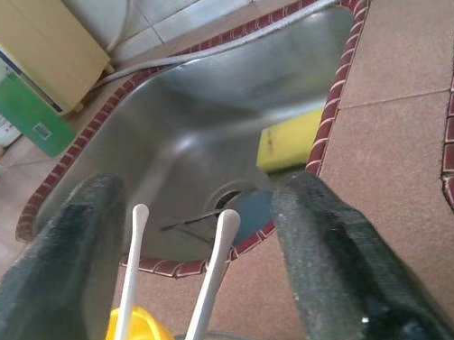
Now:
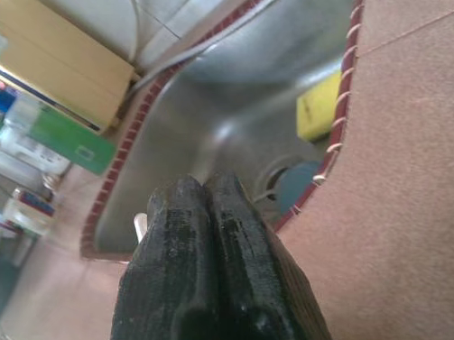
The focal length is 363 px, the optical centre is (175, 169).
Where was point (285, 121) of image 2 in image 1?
[246, 148]
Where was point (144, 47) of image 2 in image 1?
[126, 41]
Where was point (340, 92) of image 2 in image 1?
[318, 137]
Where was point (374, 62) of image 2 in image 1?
[353, 118]
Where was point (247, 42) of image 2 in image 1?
[230, 66]
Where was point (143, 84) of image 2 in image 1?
[117, 77]
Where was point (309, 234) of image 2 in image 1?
[271, 260]
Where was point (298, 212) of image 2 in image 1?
[264, 238]
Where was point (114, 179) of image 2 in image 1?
[67, 164]
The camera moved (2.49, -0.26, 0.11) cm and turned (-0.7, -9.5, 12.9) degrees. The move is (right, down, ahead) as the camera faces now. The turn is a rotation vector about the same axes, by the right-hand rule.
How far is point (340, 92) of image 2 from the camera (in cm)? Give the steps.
Same point in image 1: (318, 137)
Lens distortion: small
Corrected for the turn = (318, 137) rotated by (0.7, 9.5, -12.9) degrees = (380, 89)
Disparity in x = 380 - 340 = 40 px
Pixels from centre = 380 - 175 = 205 px
Depth = (focal length * move right - pixels from centre * move ahead) / disparity = (363 * 2.49 - 205 * 0.11) / 40 = (903.87 - 22.55) / 40 = 881.32 / 40 = 22.0 cm
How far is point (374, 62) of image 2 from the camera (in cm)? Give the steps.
Same point in image 1: (353, 118)
Lens distortion: small
Corrected for the turn = (353, 118) rotated by (0.7, 9.5, -12.9) degrees = (416, 58)
Disparity in x = 416 - 374 = 42 px
Pixels from centre = 416 - 175 = 241 px
Depth = (focal length * move right - pixels from centre * move ahead) / disparity = (363 * 2.49 - 241 * 0.11) / 42 = (903.87 - 26.51) / 42 = 877.36 / 42 = 20.9 cm
